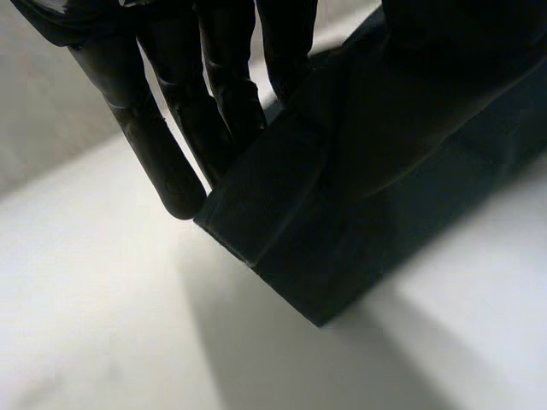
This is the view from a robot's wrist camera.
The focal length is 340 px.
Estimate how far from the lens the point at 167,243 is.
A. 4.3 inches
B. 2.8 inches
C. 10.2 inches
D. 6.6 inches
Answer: C.
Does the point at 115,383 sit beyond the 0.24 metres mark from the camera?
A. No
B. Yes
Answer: A.
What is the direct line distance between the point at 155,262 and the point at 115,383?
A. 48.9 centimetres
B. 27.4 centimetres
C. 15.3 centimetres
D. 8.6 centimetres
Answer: D.
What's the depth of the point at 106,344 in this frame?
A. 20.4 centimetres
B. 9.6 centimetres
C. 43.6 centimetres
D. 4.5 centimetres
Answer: A.
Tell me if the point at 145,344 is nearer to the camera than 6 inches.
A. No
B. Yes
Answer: A.
